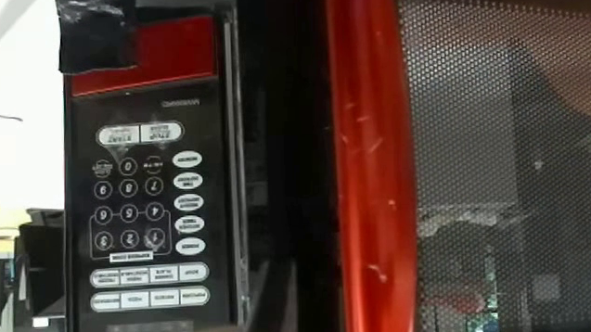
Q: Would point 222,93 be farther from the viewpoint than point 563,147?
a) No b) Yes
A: b
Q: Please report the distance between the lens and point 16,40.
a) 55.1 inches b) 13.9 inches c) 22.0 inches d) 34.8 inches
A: c
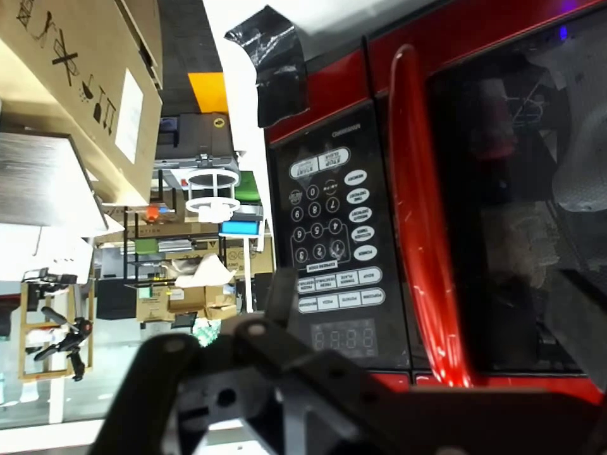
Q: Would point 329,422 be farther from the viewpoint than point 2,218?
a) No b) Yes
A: a
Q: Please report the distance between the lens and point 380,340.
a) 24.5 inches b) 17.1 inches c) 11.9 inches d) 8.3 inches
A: c
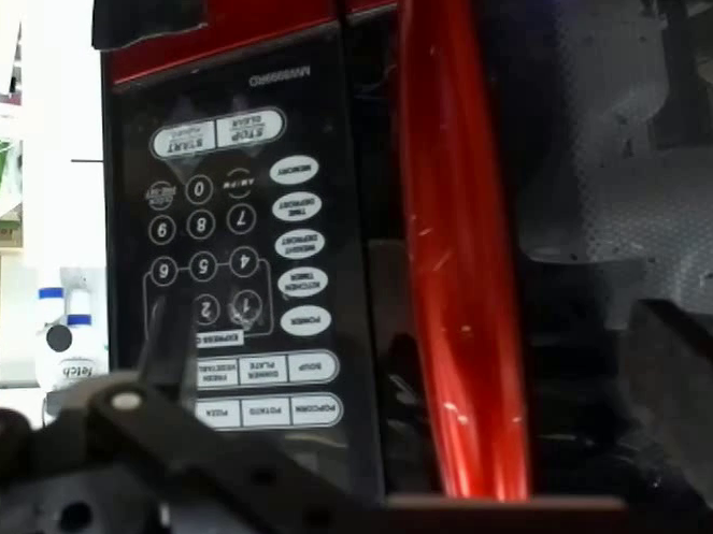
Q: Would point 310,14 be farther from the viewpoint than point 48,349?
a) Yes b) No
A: b
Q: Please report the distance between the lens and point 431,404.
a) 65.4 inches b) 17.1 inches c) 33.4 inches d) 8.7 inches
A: d
